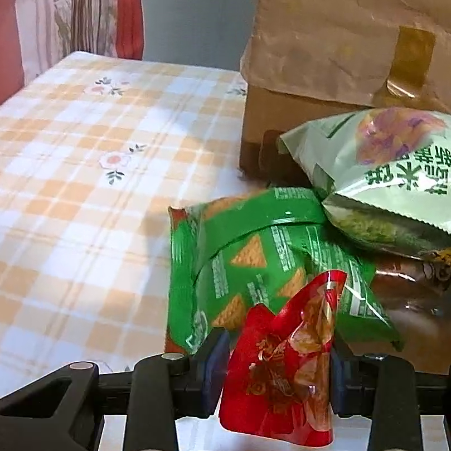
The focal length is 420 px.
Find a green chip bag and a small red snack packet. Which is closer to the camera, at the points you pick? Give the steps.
Green chip bag: at (239, 252), depth ≈ 21.3 cm
Small red snack packet: at (276, 391), depth ≈ 13.3 cm
Comparison: 13.3 < 21.3
Closer to the camera: small red snack packet
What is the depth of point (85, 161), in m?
0.361
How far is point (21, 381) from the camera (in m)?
0.204
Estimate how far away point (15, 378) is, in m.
0.204
